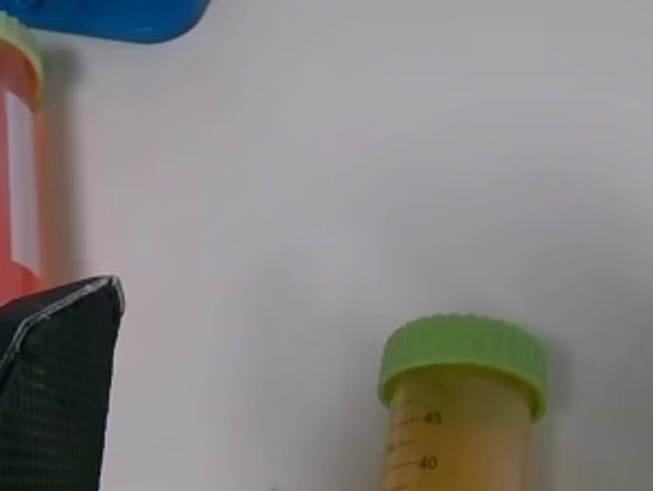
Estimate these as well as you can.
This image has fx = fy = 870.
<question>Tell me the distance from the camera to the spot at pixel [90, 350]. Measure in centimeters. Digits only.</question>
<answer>9.1</answer>
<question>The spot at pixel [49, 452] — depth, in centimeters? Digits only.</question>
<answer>7.6</answer>
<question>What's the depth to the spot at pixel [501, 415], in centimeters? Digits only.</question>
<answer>16.9</answer>
